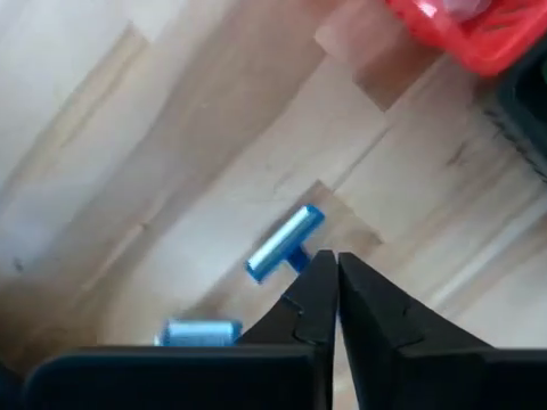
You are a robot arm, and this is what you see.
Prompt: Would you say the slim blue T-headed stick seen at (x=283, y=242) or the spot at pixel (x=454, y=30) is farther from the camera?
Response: The slim blue T-headed stick seen at (x=283, y=242)

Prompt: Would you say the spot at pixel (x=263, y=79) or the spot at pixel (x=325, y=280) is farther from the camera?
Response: The spot at pixel (x=263, y=79)

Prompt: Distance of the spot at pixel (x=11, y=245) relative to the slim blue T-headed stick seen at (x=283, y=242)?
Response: 135 millimeters

